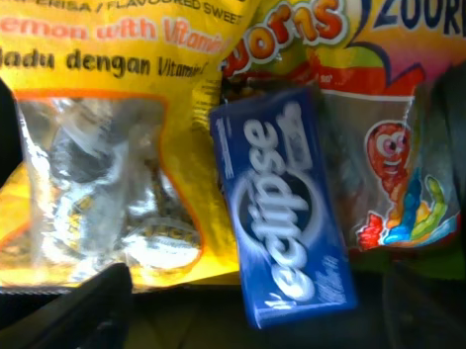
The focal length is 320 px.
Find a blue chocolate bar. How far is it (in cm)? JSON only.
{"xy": [296, 276], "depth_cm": 10.8}
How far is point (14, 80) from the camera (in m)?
0.081
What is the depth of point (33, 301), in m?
0.128
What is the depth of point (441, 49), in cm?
9.2
